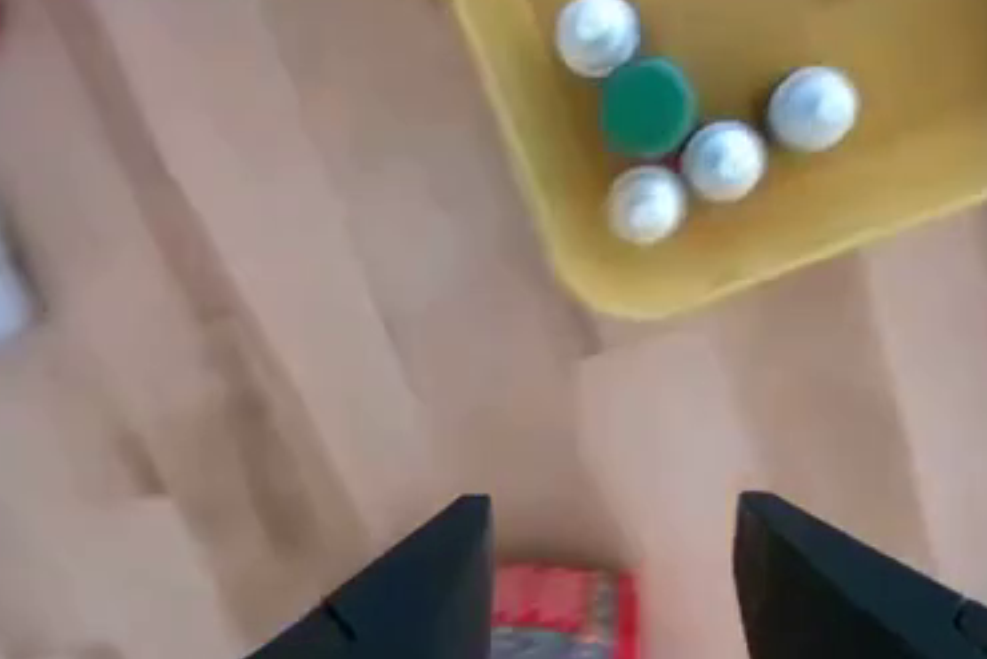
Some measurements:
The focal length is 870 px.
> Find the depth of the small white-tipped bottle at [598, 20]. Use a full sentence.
In camera coordinates, the small white-tipped bottle at [598, 20] has a depth of 0.181 m.
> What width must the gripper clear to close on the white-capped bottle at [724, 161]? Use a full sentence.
A grasp on the white-capped bottle at [724, 161] requires a jaw opening of about 0.018 m.
